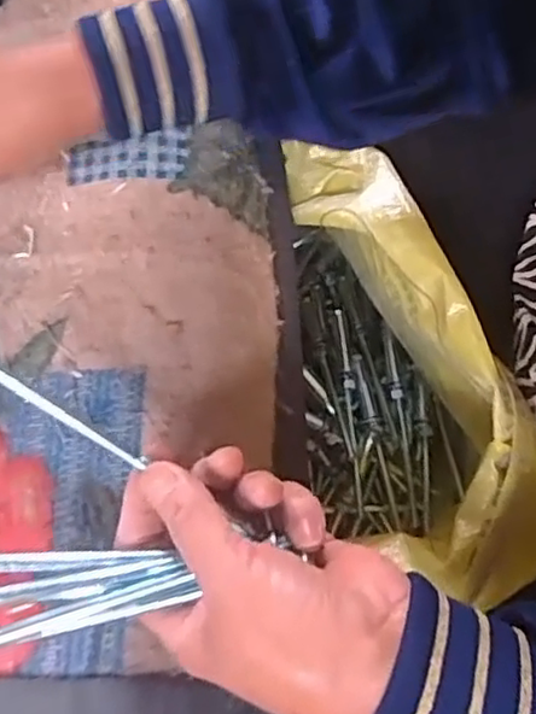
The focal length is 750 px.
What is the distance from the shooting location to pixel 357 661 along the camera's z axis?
0.849 ft

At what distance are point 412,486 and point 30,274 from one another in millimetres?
292

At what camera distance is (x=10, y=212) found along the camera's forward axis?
1.335 ft

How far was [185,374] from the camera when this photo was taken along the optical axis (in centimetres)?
37.3

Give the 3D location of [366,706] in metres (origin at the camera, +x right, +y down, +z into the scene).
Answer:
(0.033, 0.109, 0.256)

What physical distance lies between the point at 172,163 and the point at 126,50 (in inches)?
2.79

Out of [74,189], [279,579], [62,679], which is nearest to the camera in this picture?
[279,579]

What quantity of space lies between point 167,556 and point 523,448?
7.01 inches

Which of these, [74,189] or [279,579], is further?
[74,189]

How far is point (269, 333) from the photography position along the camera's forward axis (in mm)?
425

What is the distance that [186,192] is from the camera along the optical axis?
39.7 centimetres

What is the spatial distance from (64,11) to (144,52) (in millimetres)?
127

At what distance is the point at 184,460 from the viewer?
14.43 inches

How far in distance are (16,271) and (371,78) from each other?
0.670 feet

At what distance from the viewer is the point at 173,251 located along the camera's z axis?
38.6cm

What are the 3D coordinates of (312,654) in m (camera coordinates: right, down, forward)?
(0.016, 0.096, 0.264)

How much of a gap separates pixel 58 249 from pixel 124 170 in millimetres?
53

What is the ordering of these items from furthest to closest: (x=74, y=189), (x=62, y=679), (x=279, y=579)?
(x=74, y=189)
(x=62, y=679)
(x=279, y=579)

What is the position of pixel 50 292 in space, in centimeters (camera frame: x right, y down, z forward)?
(-10.7, -3.5, 38.5)

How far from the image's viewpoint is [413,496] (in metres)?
0.531

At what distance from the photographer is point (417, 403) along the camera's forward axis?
0.546m
